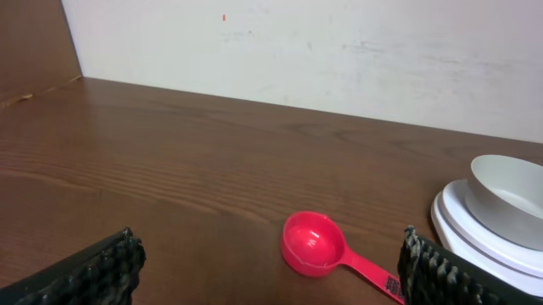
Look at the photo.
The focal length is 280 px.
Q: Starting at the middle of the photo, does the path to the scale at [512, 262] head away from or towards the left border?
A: away from
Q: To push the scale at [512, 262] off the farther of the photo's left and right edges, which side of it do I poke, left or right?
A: right
